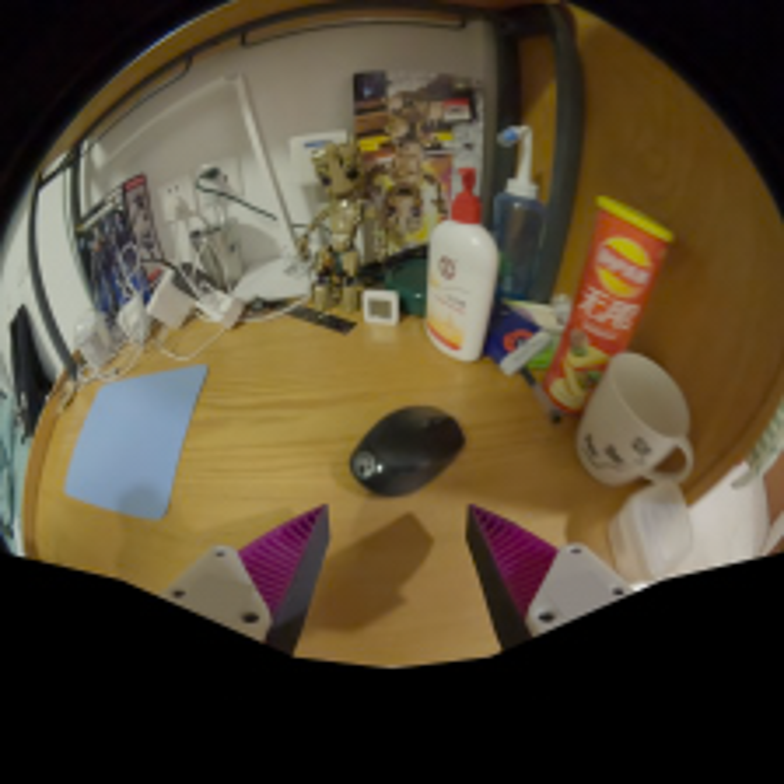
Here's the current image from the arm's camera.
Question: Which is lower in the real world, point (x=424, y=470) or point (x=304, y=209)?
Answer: point (x=424, y=470)

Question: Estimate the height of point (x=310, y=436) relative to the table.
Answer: about 0.0 centimetres

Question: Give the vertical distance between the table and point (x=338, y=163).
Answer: about 19.8 centimetres

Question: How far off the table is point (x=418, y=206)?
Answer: about 11.3 centimetres

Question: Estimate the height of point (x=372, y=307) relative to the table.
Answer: about 2.2 centimetres

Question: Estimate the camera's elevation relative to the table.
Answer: about 23.1 centimetres

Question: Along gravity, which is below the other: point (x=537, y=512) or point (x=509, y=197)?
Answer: point (x=537, y=512)

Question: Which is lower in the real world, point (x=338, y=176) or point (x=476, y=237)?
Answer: point (x=476, y=237)

